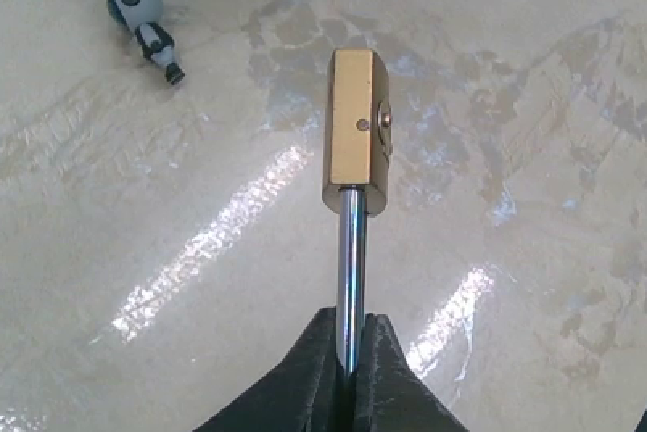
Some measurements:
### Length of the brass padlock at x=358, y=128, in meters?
It's 0.027 m long.

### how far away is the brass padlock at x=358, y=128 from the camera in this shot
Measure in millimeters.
It's 115 mm away.

